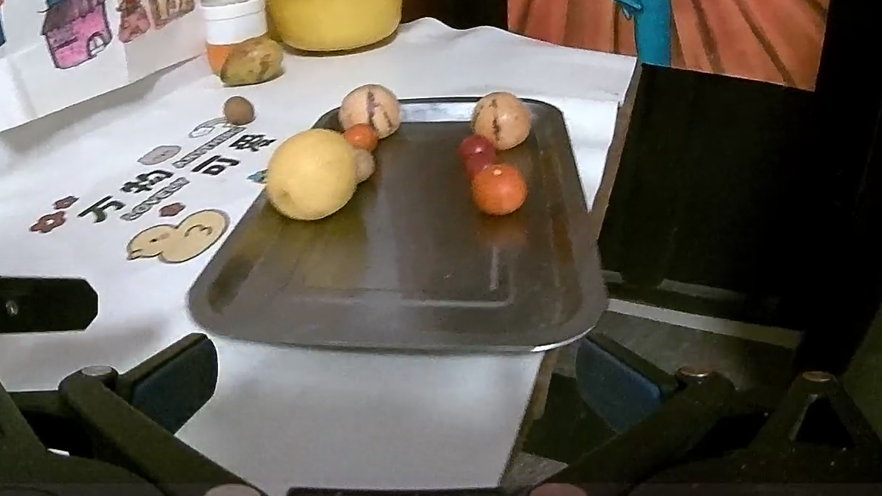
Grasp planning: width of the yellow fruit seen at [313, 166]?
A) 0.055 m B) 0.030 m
A)

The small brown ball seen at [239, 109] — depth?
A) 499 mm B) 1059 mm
A)

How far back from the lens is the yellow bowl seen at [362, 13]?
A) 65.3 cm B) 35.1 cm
A)

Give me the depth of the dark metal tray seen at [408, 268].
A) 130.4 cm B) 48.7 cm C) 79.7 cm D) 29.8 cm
D)

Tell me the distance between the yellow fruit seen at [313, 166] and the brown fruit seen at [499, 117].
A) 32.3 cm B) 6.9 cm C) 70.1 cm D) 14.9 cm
D)

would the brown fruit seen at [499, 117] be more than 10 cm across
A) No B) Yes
A)

